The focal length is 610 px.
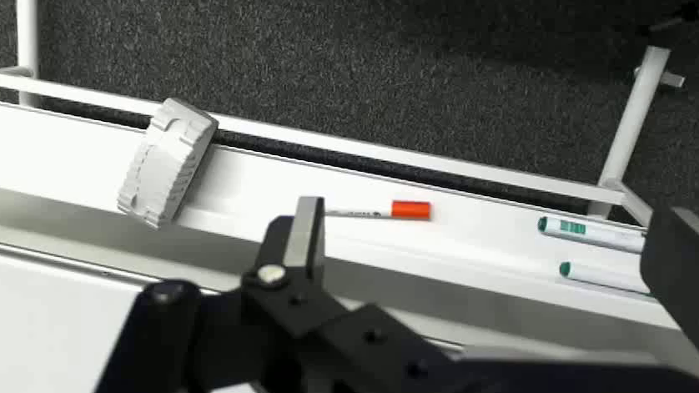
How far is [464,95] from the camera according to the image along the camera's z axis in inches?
48.87

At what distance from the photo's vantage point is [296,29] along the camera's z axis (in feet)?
4.118

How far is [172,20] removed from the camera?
1291mm

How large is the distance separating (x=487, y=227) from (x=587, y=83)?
2.244ft

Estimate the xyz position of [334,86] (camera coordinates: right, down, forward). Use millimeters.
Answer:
(-33, -232, 1277)

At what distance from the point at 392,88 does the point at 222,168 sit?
2.150 feet

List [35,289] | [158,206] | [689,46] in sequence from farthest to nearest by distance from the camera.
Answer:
[689,46] → [158,206] → [35,289]

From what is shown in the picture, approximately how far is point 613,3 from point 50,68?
119.1cm

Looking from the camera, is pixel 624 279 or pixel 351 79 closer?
pixel 624 279

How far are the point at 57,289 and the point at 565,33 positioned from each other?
104.1 cm

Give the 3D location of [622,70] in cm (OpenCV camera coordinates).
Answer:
(53.1, -24.5, 118.4)

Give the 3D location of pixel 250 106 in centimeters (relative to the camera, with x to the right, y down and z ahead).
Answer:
(-21.5, -19.6, 132.0)

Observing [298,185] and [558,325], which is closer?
[298,185]

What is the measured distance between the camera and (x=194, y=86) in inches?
52.22

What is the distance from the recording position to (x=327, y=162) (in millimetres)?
1323

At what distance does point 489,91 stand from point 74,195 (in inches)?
32.72

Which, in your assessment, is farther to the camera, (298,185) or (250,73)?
(250,73)

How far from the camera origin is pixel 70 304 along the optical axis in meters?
0.434

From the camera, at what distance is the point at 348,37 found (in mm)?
1244

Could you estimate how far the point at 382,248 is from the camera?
64.3cm

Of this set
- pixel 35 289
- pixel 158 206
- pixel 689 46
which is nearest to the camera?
pixel 35 289

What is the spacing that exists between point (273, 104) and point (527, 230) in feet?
2.587

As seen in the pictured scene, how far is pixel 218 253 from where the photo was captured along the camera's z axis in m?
1.256
